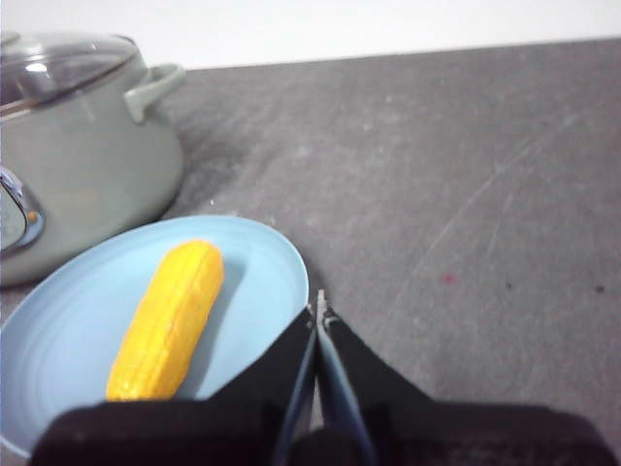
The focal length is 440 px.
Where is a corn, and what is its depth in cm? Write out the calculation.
Pixel: (169, 316)
Opposite edges: (136, 311), (199, 337)
Span in pixels = sqrt((199 - 136)^2 + (337 - 311)^2) = 68 px
True span: about 4.0 cm
Distance = focal length * true span / span in pixels = 440 * 4.0 / 68 = 25.9 cm
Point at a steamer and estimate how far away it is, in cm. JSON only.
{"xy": [87, 175], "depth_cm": 32.2}
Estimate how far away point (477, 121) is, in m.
0.479
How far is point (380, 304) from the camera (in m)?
0.288
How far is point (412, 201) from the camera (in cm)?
37.6
